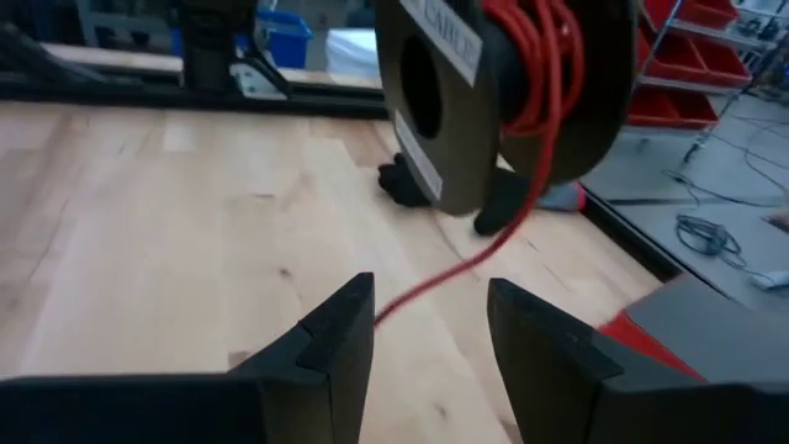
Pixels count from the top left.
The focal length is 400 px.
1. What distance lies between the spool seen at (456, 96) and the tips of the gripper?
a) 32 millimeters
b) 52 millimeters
b
